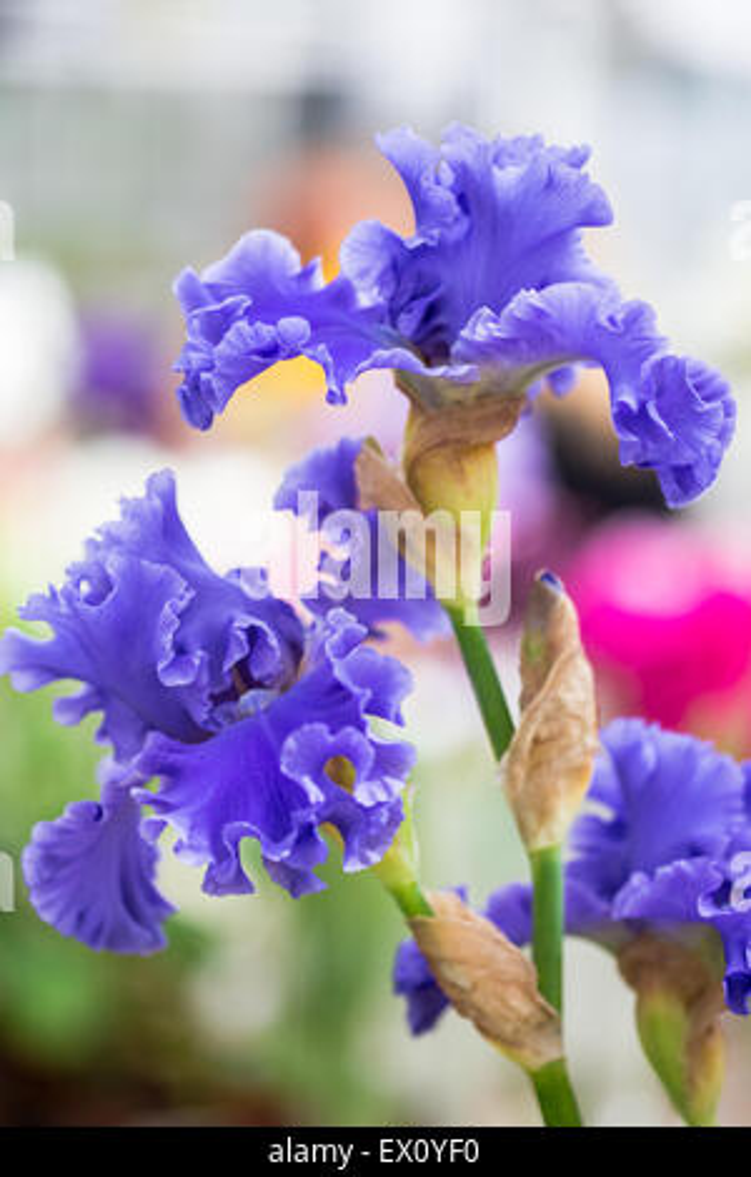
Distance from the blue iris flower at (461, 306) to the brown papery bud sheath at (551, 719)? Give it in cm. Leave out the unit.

9.5

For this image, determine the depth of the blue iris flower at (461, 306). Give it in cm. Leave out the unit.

56.0

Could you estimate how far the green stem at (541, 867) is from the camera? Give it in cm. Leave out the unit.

56.0

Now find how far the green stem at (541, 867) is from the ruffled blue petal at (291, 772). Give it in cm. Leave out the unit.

7.0

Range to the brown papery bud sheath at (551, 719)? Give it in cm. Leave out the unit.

55.3

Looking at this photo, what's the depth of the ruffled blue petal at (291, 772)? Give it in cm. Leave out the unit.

52.5

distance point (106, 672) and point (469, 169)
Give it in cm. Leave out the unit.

13.8

